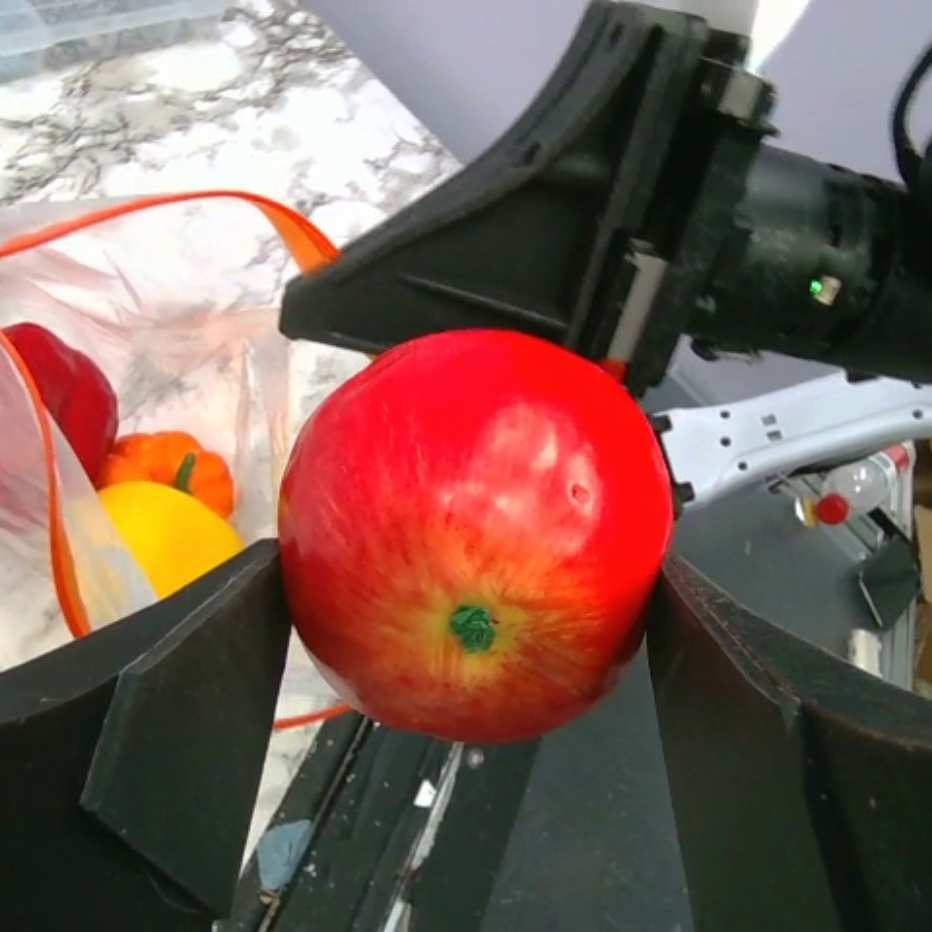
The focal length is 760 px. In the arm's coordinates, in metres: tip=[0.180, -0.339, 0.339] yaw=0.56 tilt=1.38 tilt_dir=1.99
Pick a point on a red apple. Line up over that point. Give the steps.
Red apple: pixel (472, 525)
Where the gripper would land: (464, 571)
Offset right in the picture ≈ -0.019 m
Offset up in the picture ≈ -0.006 m (measured in the arm's xy plane; from this camera angle, the point appears above the landing spot)
Picture right, in the arm's axes = (cos(yaw), sin(yaw)) = (cos(0.56), sin(0.56)) = (0.847, 0.531)
Picture up, in the arm's axes = (-sin(yaw), cos(yaw)) = (-0.531, 0.847)
Move = offset right × picture right + offset up × picture up = -0.019 × (0.847, 0.531) + (-0.006) × (-0.531, 0.847) = (-0.013, -0.015) m
Target = tip + move = (0.180, -0.339) + (-0.013, -0.015) = (0.167, -0.354) m
Length of the move = √((-0.013)² + (-0.015)²) = 0.01985 m
Lined up before the move (within 0.02 m)? 0.01985 < 0.02, so yes
